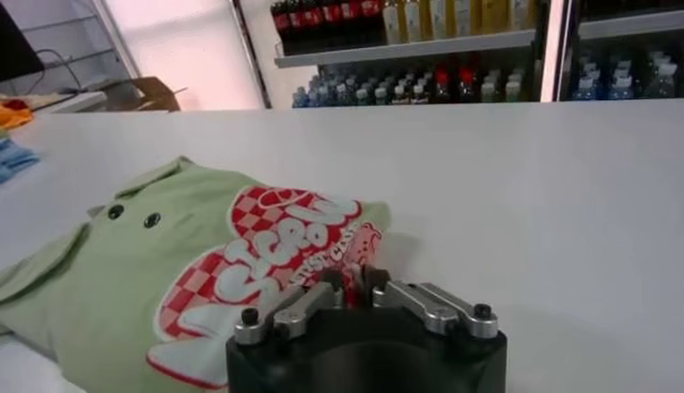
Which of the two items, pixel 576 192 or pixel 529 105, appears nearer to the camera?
pixel 576 192

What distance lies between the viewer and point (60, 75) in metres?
2.45

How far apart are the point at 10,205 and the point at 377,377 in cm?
57.0

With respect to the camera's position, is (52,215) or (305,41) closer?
(52,215)

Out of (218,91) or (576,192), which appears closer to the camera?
(576,192)

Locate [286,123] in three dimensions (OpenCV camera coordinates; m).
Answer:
(-0.085, -0.110, 0.506)

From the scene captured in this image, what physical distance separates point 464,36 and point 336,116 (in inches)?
28.22

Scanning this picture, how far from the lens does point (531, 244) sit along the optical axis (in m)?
0.23

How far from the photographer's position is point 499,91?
43.07 inches

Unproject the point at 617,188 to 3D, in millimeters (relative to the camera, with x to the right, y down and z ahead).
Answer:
(195, -9, 253)

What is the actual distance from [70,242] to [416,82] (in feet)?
3.84

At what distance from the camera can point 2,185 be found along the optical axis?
0.54 meters

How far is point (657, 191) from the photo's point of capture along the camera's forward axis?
0.24 m

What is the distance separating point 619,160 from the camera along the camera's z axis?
0.28 m

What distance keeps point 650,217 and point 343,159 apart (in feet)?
0.84

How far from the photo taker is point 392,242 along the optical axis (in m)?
0.25

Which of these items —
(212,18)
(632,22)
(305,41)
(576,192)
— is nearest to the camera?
(576,192)

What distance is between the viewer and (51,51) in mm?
2415

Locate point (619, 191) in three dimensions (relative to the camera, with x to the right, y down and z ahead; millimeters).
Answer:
(195, -6, 251)

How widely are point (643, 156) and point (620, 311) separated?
6.61 inches

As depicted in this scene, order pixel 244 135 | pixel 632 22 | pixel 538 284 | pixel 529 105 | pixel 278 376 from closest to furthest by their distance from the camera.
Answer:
pixel 278 376 < pixel 538 284 < pixel 529 105 < pixel 244 135 < pixel 632 22

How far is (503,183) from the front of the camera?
0.29 metres

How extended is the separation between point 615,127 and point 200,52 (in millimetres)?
2493
